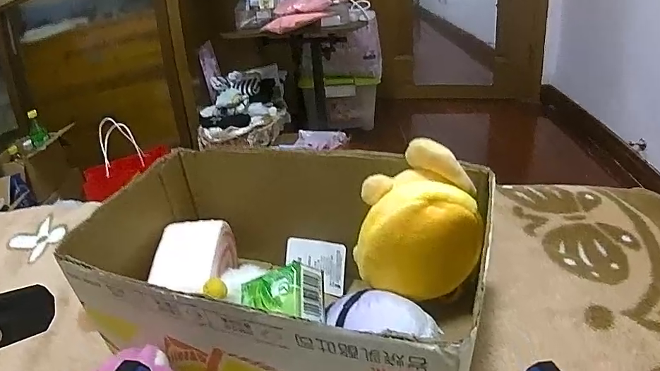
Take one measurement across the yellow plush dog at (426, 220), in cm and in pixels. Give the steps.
Physical size ~ 6.9 cm
Opposite edges: (368, 213), (484, 227)
Size in the image = sqrt((484 - 368)**2 + (227 - 213)**2) = 117 px
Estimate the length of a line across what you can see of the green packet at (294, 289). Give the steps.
Physical size ~ 4.5 cm
Opposite edges: (251, 280), (323, 295)
Size in the image = sqrt((323 - 251)**2 + (295 - 280)**2) = 74 px
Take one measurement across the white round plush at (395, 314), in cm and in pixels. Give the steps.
Physical size ~ 6.2 cm
Opposite edges: (331, 305), (434, 320)
Size in the image = sqrt((434 - 331)**2 + (320 - 305)**2) = 104 px
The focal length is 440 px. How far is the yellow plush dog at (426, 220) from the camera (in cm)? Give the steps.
Distance from the camera = focal length * physical size / size in the image = 440 * 6.9 / 117 = 25.9 cm
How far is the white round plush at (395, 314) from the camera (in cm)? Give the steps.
Distance from the camera = focal length * physical size / size in the image = 440 * 6.2 / 104 = 26.2 cm
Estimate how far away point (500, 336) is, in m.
0.28
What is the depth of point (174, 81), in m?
1.25
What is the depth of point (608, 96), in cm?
141.6
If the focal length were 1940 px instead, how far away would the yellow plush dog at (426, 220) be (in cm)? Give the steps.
Distance from the camera = focal length * physical size / size in the image = 1940 * 6.9 / 117 = 114.4 cm
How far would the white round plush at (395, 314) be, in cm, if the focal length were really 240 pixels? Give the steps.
Distance from the camera = focal length * physical size / size in the image = 240 * 6.2 / 104 = 14.3 cm
